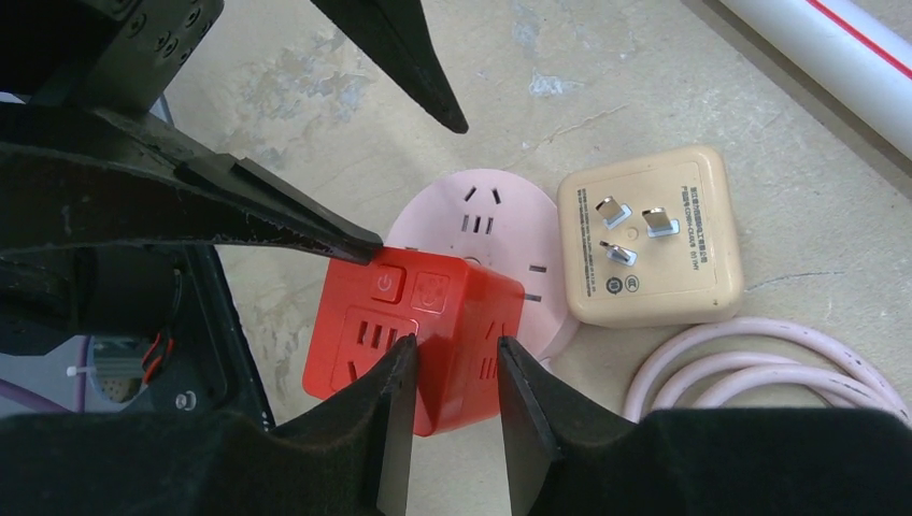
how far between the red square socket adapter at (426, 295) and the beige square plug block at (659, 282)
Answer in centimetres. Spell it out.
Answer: Eight centimetres.
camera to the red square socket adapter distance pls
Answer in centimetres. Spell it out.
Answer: Fifteen centimetres.
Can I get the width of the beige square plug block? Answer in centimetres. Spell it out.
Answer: Five centimetres.
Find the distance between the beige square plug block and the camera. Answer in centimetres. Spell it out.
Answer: Fifteen centimetres.
